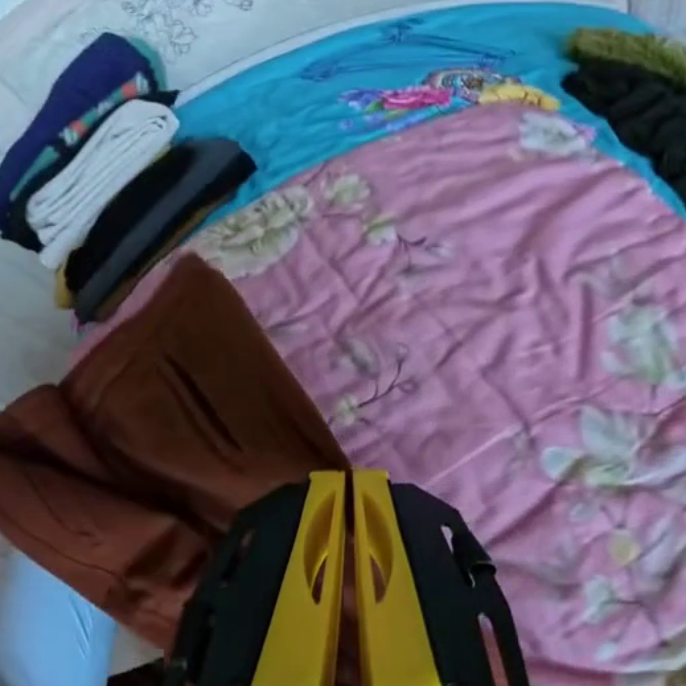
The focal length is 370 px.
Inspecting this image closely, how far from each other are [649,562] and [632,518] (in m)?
0.054

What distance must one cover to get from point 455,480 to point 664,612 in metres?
0.293

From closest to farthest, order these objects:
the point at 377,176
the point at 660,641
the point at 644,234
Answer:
the point at 660,641
the point at 644,234
the point at 377,176

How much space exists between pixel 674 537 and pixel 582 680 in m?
0.190

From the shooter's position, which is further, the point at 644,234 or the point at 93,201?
the point at 93,201

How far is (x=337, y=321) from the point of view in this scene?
0.498 m

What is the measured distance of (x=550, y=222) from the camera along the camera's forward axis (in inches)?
19.03

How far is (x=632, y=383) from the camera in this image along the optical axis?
360 millimetres

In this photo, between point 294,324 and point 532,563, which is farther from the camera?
point 294,324

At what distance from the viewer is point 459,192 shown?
0.549 meters

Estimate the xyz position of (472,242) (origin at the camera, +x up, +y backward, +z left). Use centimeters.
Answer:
(14.4, -49.9, -17.2)

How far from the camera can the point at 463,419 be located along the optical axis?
0.393 meters

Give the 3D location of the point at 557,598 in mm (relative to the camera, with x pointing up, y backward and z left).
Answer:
(-241, -276, -226)

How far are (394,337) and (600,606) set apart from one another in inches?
15.34

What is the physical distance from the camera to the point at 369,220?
0.574 meters

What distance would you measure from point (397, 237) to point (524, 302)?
19.9cm

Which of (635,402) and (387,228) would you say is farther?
(387,228)

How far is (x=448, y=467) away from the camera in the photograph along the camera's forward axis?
0.373m

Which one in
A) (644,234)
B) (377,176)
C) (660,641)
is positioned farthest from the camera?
(377,176)

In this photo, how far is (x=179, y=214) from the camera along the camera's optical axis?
0.675 metres

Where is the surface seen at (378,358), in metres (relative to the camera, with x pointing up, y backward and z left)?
(-0.018, -0.455, -0.043)

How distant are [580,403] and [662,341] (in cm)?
14.9

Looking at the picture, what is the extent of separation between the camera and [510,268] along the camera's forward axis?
1.525 ft
